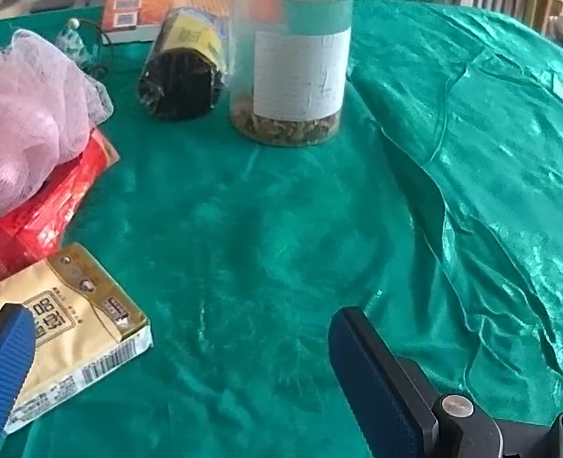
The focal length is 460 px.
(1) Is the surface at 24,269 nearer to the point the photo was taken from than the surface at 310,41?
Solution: Yes
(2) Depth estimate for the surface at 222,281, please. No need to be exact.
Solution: About 22 cm
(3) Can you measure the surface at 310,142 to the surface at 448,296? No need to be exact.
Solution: About 15 cm
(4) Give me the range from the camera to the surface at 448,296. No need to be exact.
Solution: About 22 cm
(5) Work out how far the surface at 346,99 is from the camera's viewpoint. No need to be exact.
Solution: About 37 cm
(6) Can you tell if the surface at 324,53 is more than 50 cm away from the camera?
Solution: No
